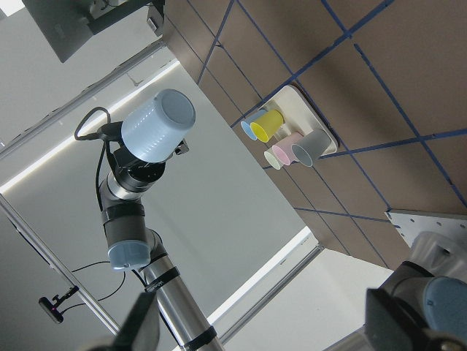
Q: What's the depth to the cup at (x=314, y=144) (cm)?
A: 87.6
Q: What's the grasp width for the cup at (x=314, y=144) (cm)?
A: 6.2
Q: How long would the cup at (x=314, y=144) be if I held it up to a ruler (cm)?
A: 10.5
